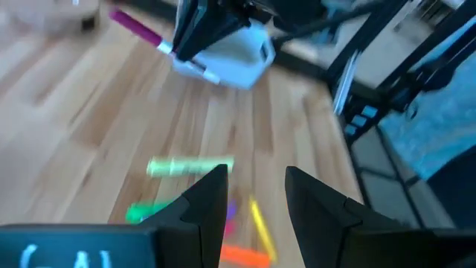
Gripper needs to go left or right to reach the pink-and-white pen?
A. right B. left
B
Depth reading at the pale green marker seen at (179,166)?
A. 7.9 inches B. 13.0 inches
B
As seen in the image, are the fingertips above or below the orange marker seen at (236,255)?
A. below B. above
B
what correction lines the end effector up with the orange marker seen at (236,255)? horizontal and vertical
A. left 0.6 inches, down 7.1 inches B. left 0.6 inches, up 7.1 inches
A
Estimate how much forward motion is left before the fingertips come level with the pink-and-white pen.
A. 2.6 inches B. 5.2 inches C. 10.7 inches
B
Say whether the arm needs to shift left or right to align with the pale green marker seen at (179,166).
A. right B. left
B
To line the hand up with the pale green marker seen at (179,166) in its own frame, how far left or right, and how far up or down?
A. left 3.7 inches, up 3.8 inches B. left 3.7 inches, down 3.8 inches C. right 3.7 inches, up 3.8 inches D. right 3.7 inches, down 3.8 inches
B
